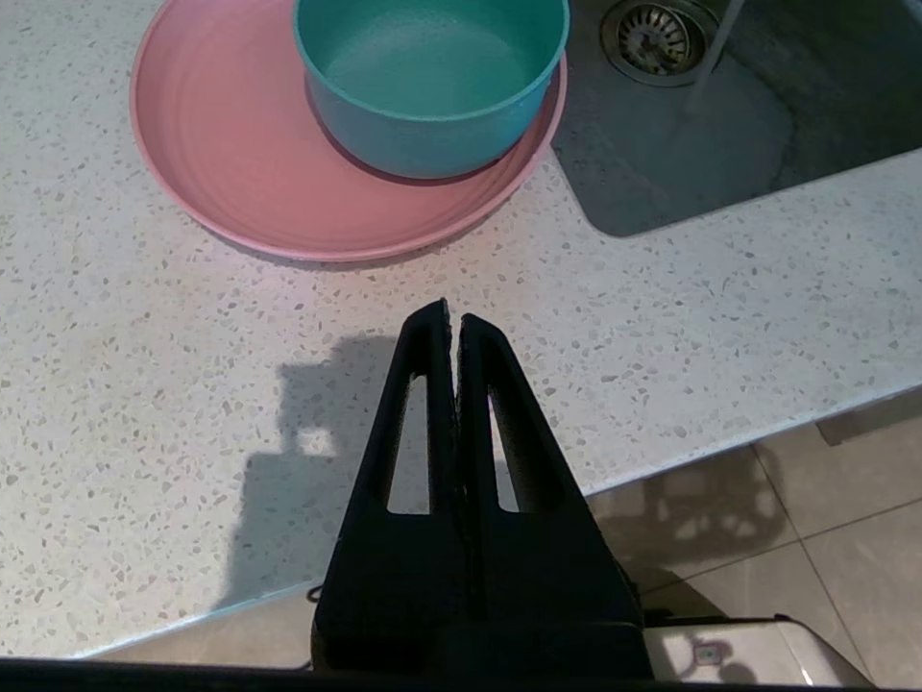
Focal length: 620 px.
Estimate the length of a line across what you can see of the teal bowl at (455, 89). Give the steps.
Actual span: about 9.3 cm
Edge pixels: (307, 89), (545, 89)
Span in pixels = 545 - 307 = 238 px
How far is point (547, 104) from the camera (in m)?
0.270
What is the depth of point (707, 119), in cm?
28.8
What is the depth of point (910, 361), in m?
0.244
